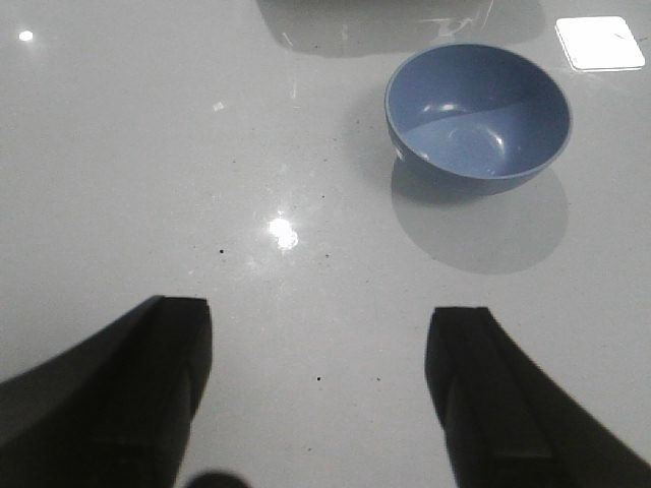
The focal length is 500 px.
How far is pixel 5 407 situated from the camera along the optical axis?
0.236ft

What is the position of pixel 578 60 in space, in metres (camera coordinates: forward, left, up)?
(0.472, -0.236, 0.151)

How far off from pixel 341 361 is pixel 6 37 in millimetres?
457

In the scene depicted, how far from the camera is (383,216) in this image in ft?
1.254

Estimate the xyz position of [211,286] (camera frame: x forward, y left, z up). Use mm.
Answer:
(352, 81, -46)

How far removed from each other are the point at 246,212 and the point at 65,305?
0.458 ft

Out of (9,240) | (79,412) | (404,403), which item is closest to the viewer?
(79,412)

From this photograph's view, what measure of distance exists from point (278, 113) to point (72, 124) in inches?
6.95

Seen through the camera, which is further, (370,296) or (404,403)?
(370,296)

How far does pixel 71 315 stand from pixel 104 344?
0.290 metres

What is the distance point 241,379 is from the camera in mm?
319

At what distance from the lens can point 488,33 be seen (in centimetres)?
49.4

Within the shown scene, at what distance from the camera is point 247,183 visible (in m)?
0.398

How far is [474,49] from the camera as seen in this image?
0.401 meters

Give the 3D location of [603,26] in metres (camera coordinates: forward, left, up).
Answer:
(0.496, -0.274, 0.192)

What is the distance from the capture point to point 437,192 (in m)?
0.394

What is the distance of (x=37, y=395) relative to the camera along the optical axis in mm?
74

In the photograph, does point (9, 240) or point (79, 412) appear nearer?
point (79, 412)

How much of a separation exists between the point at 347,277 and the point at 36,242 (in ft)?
0.759

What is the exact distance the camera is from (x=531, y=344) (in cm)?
33.0

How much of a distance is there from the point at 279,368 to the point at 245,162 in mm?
172

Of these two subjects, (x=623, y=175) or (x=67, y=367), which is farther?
(x=623, y=175)

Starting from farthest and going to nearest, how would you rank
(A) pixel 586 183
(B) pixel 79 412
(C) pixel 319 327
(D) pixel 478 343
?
1. (A) pixel 586 183
2. (C) pixel 319 327
3. (D) pixel 478 343
4. (B) pixel 79 412
